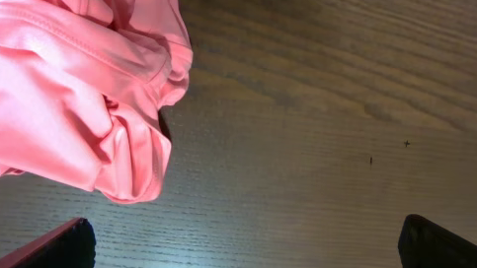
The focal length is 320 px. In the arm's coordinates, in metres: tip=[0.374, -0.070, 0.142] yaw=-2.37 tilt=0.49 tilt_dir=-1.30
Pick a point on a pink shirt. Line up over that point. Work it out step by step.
Pink shirt: at (56, 50)
Where the gripper would land: (189, 156)
Gap right in the image ~ -0.076 m
Gap up in the image ~ 0.068 m
Image right, in the arm's axes = (cos(yaw), sin(yaw)) = (cos(-2.37), sin(-2.37)) = (-0.717, -0.697)
Image up, in the arm's axes = (-sin(yaw), cos(yaw)) = (0.697, -0.717)
Move = gap right * image right + gap up * image up = -0.076 * (-0.717, -0.697) + 0.068 * (0.697, -0.717) = (0.102, 0.004) m
Goal = tip + move = (0.374, -0.070) + (0.102, 0.004) = (0.476, -0.066) m
Distance to move = sqrt(0.102**2 + 0.004**2) = 0.102 m
Lined up before moving (within 0.02 m)? 0.102 >= 0.02, so no
